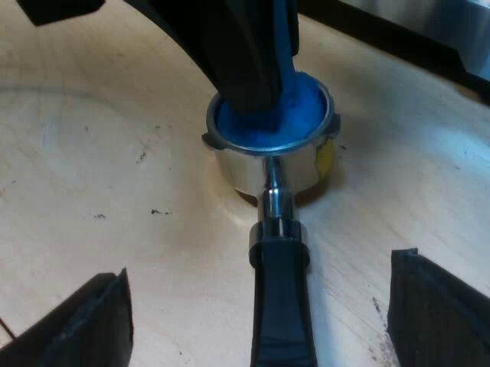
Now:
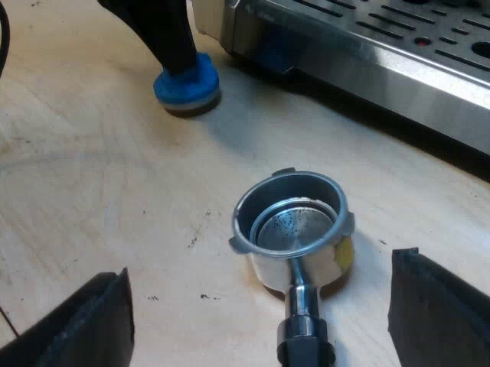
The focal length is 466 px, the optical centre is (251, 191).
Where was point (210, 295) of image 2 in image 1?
[162, 210]
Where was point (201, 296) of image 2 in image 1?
[152, 211]
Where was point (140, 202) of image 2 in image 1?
[82, 118]
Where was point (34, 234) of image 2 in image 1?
out of view
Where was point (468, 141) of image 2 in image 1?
[434, 35]
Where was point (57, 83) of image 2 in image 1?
out of view
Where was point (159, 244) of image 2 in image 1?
[105, 161]
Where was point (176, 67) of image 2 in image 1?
out of view
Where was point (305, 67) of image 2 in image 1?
out of view
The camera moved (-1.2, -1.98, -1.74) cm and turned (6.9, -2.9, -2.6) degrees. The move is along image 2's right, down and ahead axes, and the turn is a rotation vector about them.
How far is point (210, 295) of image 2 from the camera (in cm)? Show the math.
Match in image 1: (162, 210)
Lens distortion: small
Without the rotation = (162, 210) rotated by (-6.9, 2.9, 2.6) degrees = (183, 263)
Shift in y = 263 - 295 = -32 px
Pixels from centre = 263 - 191 = 72 px
Depth = (focal length * move down - pixels from centre * move ahead) / shift = (466 * (-1.98) - 72 * (-1.74)) / (-32) = (-922.68 - (-125.28)) / (-32) = -797.4 / (-32) = 24.9 cm
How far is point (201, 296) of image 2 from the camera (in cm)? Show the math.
Match in image 1: (152, 211)
Lens distortion: small
Without the rotation = (152, 211) rotated by (-6.9, 2.9, 2.6) degrees = (173, 263)
Shift in y = 263 - 296 = -33 px
Pixels from centre = 263 - 191 = 72 px
Depth = (focal length * move down - pixels from centre * move ahead) / shift = (466 * (-1.98) - 72 * (-1.74)) / (-33) = (-922.68 - (-125.28)) / (-33) = -797.4 / (-33) = 24.2 cm
